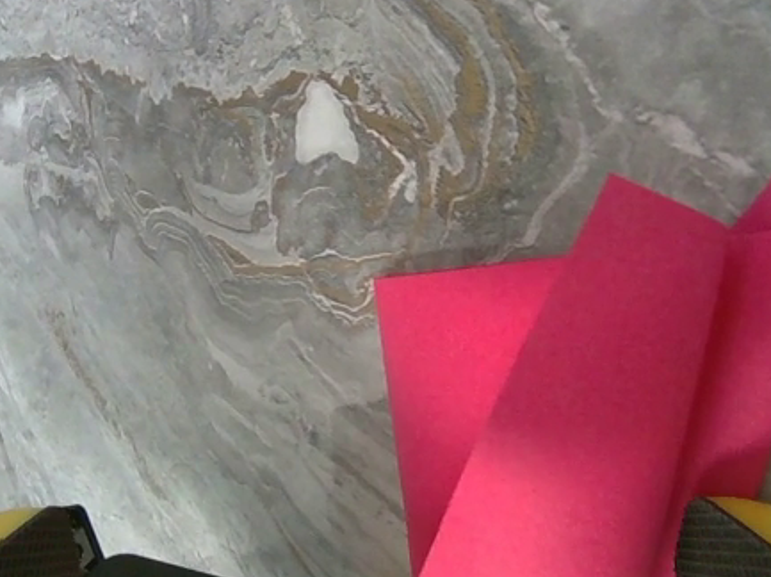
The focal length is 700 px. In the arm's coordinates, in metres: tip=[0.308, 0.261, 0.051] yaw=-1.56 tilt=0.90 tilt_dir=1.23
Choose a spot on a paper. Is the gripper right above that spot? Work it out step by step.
Paper: at (599, 387)
Where the gripper would land: (439, 506)
Offset right in the image ≈ 0.018 m
Offset up in the image ≈ 0.020 m
Image right, in the arm's axes = (cos(yaw), sin(yaw)) = (cos(-1.56), sin(-1.56)) = (0.011, -1.000)
Image up, in the arm's axes = (-sin(yaw), cos(yaw)) = (1.000, 0.011)
Move = offset right · image right + offset up · image up = 0.018 · (0.011, -1.000) + 0.020 · (1.000, 0.011) = (0.020, -0.018) m
New position = tip + move = (0.308, 0.261) + (0.020, -0.018) = (0.328, 0.243) m
Distance to move = √(0.020² + (-0.018)²) = 0.027 m
Lined up (within 0.02 m)? 0.027 ≥ 0.02, so no
